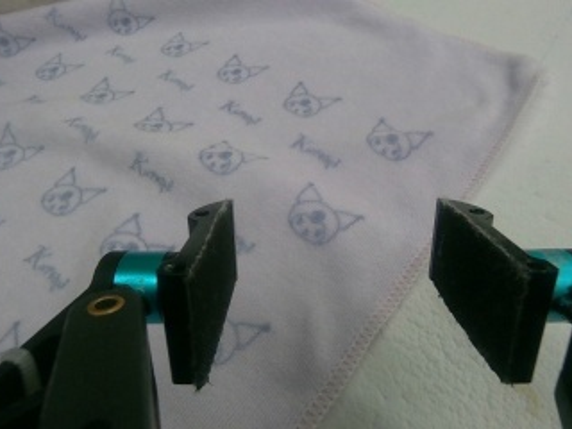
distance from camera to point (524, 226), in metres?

0.154

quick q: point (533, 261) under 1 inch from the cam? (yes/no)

No.

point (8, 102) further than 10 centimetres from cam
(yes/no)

Yes.

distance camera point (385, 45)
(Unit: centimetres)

23.5

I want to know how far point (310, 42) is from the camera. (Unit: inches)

9.6

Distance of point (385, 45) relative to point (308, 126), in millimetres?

84

